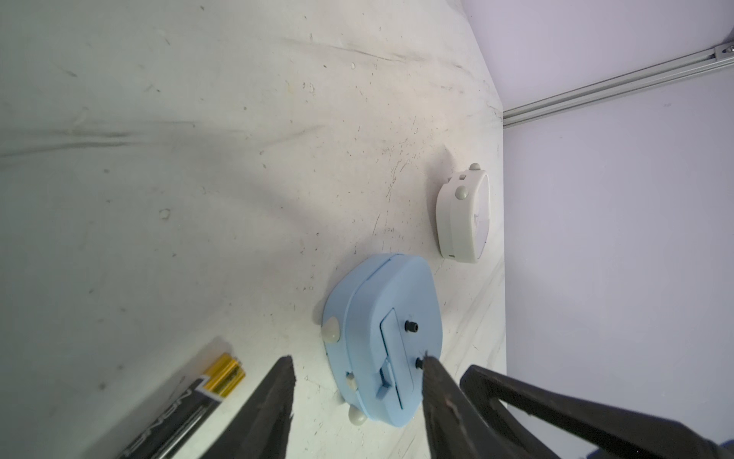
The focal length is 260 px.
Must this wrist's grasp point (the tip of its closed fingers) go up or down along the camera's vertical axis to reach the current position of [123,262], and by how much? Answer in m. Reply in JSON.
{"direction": "up", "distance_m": 0.038}

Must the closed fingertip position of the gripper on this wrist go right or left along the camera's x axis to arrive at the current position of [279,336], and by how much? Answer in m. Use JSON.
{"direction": "left", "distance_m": 0.045}

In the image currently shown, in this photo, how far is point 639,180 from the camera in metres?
0.53

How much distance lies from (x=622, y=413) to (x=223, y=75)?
223 mm

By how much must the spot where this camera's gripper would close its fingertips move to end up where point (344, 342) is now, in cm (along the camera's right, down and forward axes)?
(-1.0, 1.4, 5.7)

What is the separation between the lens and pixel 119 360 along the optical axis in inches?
3.62

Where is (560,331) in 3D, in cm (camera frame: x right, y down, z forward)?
(43.6, 21.4, 56.2)

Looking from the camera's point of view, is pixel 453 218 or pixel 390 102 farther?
pixel 453 218

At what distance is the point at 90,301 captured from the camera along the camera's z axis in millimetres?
87

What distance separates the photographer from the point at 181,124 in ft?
0.36

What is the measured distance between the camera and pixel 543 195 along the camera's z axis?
0.62 meters

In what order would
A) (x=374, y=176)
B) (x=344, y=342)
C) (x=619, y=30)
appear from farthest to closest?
(x=619, y=30), (x=374, y=176), (x=344, y=342)

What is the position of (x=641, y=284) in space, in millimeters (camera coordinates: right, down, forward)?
(547, 106, 501)

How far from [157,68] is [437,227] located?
0.26 metres

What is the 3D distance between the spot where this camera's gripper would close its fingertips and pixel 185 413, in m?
0.07

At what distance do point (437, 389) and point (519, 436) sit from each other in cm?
7.9

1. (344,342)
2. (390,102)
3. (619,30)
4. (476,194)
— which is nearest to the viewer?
(344,342)

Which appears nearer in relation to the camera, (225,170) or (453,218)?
(225,170)

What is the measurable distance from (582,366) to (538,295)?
0.474 ft

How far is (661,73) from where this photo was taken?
519 mm

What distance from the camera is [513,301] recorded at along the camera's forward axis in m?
0.62

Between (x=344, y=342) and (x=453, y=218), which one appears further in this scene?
(x=453, y=218)

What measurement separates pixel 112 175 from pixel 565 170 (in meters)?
0.77

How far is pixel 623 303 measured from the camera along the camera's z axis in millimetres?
511

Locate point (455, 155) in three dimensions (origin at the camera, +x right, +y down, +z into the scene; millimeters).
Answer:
(136, -96, 371)

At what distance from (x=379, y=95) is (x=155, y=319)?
0.697 feet

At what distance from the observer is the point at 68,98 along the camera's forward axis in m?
0.09
